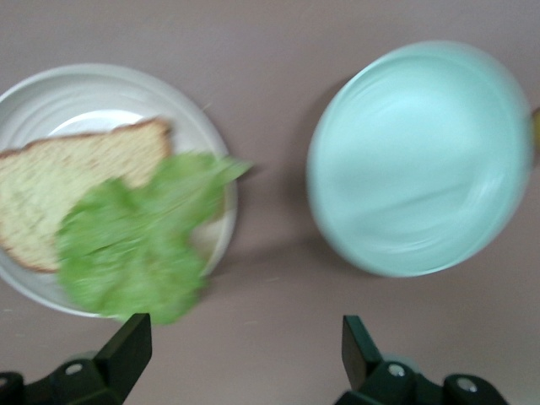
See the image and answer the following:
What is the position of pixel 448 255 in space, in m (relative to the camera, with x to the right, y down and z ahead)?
(0.169, 0.049, 0.311)

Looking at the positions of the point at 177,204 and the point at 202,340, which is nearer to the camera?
the point at 177,204

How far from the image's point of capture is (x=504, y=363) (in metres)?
0.370

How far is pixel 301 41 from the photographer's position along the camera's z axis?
0.277 meters

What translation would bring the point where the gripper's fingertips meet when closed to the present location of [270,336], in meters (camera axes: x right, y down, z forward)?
(0.009, 0.073, 0.163)

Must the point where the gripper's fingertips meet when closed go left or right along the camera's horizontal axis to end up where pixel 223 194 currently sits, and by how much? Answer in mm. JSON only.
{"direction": "left", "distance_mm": 29}

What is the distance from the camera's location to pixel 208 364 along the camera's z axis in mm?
324

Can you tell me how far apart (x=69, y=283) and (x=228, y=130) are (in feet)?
0.567

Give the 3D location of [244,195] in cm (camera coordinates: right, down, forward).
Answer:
(-2.5, -0.8, 29.6)

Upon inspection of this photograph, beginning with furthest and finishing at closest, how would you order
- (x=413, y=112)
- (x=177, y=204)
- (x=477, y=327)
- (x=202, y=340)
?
(x=477, y=327)
(x=202, y=340)
(x=413, y=112)
(x=177, y=204)

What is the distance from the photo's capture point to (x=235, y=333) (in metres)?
0.322

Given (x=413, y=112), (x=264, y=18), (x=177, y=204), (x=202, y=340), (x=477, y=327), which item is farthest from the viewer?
(x=477, y=327)

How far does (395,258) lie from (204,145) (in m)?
0.204

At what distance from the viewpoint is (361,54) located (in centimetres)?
28.6

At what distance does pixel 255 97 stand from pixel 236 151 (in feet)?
0.161

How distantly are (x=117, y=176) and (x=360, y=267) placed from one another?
236mm

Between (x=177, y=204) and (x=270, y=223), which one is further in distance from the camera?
(x=270, y=223)

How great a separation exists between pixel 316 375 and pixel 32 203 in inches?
12.20

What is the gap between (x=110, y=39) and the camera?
0.260 metres

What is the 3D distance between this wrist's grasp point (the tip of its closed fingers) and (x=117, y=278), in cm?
13.2

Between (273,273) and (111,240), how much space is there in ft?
0.481

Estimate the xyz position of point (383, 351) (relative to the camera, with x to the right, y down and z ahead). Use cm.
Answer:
(11.9, 15.8, 34.7)

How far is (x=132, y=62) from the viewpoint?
265 mm

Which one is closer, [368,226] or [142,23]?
[142,23]

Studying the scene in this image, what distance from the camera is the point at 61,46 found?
257mm

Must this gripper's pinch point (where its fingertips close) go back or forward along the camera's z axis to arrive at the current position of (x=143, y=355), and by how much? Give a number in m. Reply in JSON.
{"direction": "back", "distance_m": 0.022}

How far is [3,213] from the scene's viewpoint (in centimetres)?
25.1
